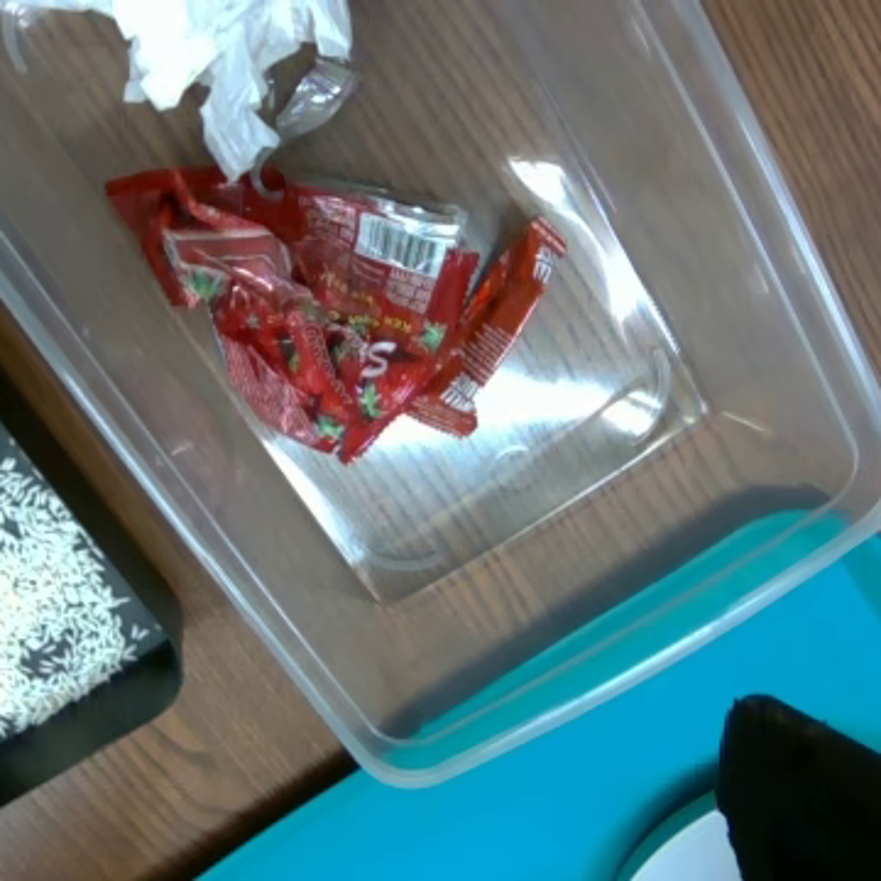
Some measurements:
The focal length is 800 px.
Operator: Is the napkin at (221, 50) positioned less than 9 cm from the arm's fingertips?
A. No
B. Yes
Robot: A
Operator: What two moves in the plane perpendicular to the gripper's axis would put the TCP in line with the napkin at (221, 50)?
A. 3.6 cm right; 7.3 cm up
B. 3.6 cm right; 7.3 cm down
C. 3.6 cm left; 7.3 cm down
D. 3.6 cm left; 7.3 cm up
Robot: D
